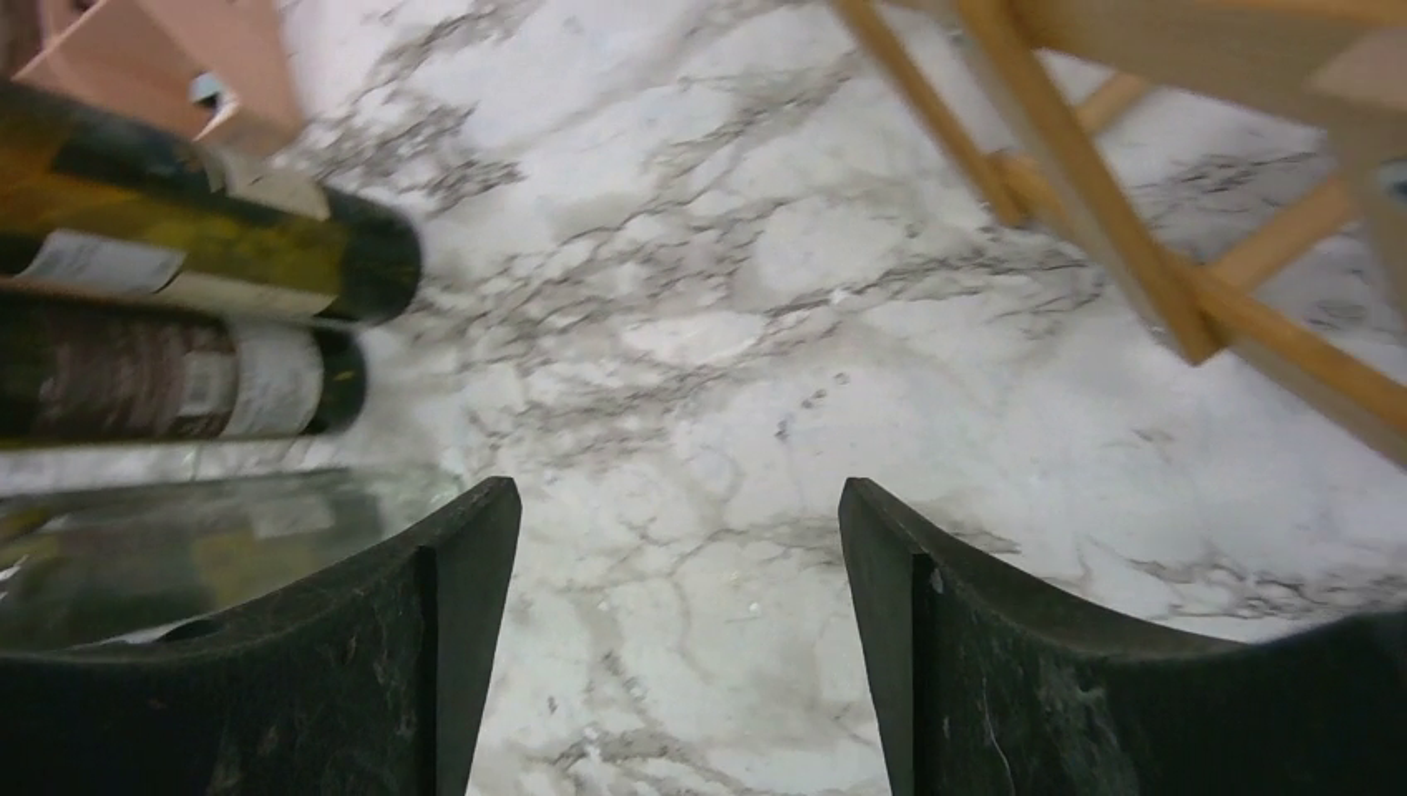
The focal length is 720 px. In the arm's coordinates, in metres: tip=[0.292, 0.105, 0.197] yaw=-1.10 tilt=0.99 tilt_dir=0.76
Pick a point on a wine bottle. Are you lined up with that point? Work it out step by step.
Wine bottle: at (130, 559)
Where the gripper would land, going straight down: (867, 465)
Offset right in the picture ≈ -0.292 m
Offset up in the picture ≈ -0.038 m
Picture right, in the arm's axes = (cos(yaw), sin(yaw)) = (cos(-1.10), sin(-1.10)) = (0.454, -0.891)
Picture up, in the arm's axes = (-sin(yaw), cos(yaw)) = (0.891, 0.454)
Move = offset right · picture right + offset up · picture up = -0.292 · (0.454, -0.891) + (-0.038) · (0.891, 0.454) = (-0.166, 0.243) m
New position = tip + move = (0.292, 0.105) + (-0.166, 0.243) = (0.126, 0.348) m
Length of the move = √((-0.166)² + 0.243²) = 0.294 m
Lined up (within 0.02 m)? 0.294 ≥ 0.02, so no
